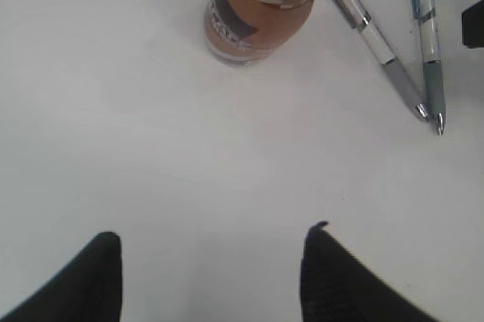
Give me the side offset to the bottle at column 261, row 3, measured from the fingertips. About 1.0 inches to the right.
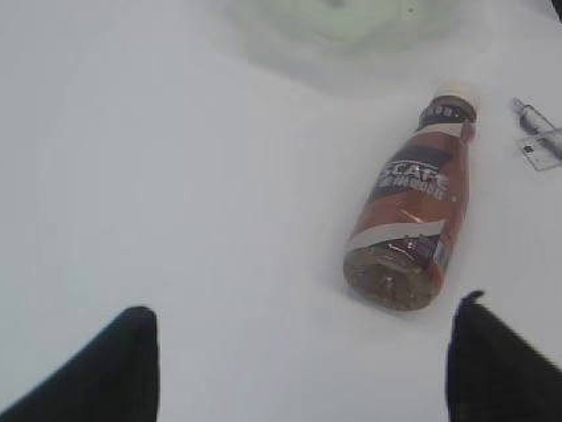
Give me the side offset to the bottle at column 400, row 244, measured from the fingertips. About 2.2 inches to the right.
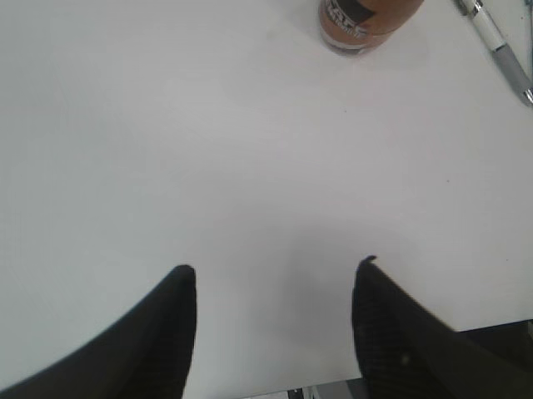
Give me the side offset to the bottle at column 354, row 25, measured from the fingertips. About 2.0 inches to the right.
